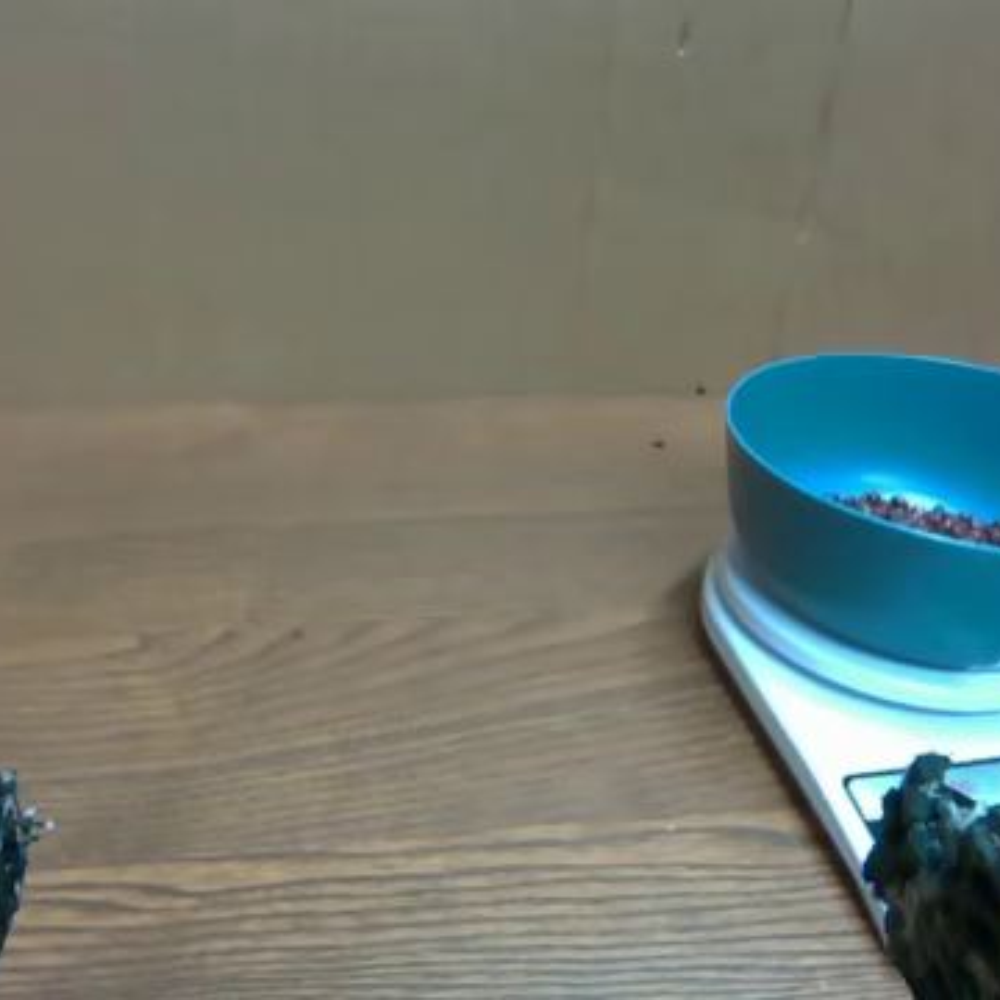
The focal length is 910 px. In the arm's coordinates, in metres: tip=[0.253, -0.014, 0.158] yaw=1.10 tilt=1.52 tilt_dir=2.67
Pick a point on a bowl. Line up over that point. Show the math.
Bowl: pixel (962, 568)
Spot straight below the gripper: below the picture
Gap right in the picture ≈ 0.158 m
Gap up in the picture ≈ 0.168 m
Picture right, in the arm's axes = (cos(yaw), sin(yaw)) = (cos(1.10), sin(1.10)) = (0.454, 0.891)
Picture up, in the arm's axes = (-sin(yaw), cos(yaw)) = (-0.891, 0.454)
Move = gap right × picture right + gap up × picture up = 0.158 × (0.454, 0.891) + 0.168 × (-0.891, 0.454) = (-0.078, 0.217) m
New position = tip + move = (0.253, -0.014) + (-0.078, 0.217) = (0.175, 0.203) m
Distance to move = √((-0.078)² + 0.217²) = 0.231 m
Lined up to begin with (within 0.02 m)? 0.231 ≥ 0.02, so no
